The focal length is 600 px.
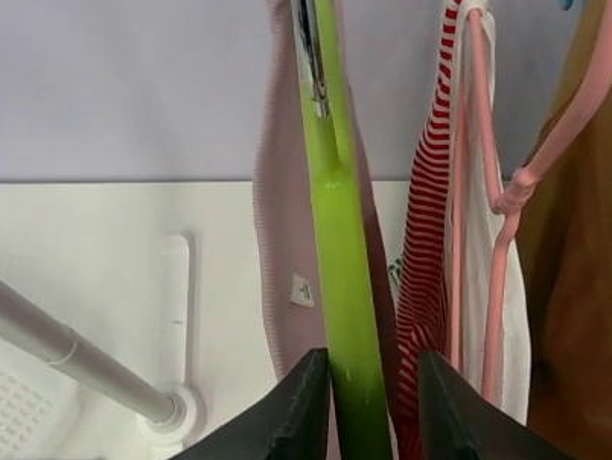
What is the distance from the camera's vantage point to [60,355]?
33.3cm

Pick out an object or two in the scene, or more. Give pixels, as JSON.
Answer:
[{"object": "lime green hanger", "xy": [343, 294]}]

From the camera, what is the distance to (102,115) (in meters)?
0.59

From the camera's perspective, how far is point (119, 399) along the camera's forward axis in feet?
1.43

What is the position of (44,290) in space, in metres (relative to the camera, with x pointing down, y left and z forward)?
(0.063, 0.267, 0.644)

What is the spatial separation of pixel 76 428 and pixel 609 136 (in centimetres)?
52.4

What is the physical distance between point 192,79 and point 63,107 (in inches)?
5.23

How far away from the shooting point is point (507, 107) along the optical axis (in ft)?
1.77

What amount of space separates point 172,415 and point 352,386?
445mm

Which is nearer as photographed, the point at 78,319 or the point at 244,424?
the point at 244,424

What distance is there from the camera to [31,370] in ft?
1.95

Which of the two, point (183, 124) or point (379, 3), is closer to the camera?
point (379, 3)

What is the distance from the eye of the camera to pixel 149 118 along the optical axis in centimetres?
58.8

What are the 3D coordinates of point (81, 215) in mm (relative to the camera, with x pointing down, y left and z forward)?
(-14, 241, 681)

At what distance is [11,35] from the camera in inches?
19.79

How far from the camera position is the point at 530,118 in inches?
21.60

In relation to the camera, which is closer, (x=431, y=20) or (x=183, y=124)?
(x=431, y=20)

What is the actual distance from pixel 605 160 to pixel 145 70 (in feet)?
1.28
